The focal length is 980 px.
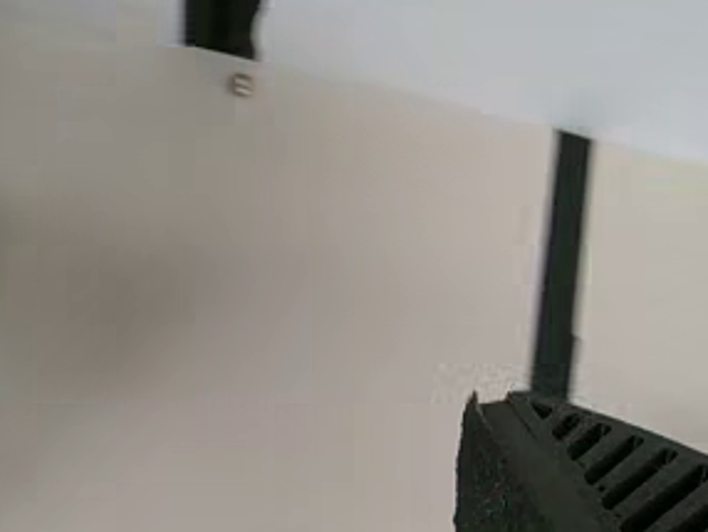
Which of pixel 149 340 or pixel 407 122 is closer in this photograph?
pixel 149 340

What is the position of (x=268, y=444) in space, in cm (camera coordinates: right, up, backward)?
(-3.6, -7.4, -40.0)

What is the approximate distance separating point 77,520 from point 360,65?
26.3cm

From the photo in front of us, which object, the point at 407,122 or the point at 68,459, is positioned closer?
the point at 68,459

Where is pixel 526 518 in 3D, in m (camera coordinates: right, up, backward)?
(0.017, -0.025, -0.097)

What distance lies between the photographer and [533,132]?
512mm

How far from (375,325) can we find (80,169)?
157mm

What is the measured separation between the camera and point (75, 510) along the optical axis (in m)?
0.370

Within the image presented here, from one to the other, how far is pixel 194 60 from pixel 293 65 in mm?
50

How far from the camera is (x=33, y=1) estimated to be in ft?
1.630

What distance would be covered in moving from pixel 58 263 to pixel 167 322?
58 millimetres

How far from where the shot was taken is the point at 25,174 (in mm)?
448

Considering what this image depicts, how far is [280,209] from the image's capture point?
1.517 ft

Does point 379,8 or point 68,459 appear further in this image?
point 379,8

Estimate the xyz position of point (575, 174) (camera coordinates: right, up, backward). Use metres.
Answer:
(0.105, 0.043, -0.502)

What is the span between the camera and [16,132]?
45.9 centimetres

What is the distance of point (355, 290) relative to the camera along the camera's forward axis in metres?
0.446

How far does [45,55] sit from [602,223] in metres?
0.286

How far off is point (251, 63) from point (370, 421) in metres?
0.201

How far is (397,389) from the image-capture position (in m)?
0.424

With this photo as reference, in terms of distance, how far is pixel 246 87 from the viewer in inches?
19.53
